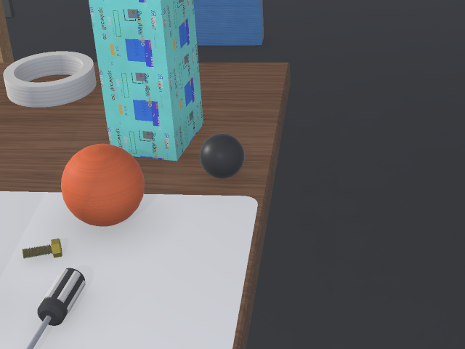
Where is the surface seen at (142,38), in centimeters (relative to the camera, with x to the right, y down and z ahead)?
(-7.8, -11.7, 70.3)

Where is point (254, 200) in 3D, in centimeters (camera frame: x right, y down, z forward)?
(1.9, 2.2, 69.1)

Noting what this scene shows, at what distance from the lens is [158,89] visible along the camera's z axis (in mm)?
724

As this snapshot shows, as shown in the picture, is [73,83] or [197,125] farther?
[73,83]

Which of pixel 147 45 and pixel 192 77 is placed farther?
pixel 192 77

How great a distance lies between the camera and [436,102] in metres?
2.258

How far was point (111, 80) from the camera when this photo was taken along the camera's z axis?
0.734 meters

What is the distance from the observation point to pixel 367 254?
1.676 m

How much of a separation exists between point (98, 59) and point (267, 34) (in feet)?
6.881

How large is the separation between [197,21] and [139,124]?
197.6cm

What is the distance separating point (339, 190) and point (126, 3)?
1.262m

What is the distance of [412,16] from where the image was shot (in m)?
2.851

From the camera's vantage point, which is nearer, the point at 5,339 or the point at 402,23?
the point at 5,339

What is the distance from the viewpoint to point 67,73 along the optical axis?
3.110 feet

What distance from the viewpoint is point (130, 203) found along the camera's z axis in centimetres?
64.3

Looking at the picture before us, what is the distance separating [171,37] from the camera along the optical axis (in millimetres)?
712

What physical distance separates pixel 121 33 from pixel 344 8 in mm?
2358

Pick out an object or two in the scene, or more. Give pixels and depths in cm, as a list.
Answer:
- bolt (44,249): 63.2 cm
- screwdriver (59,300): 56.0 cm
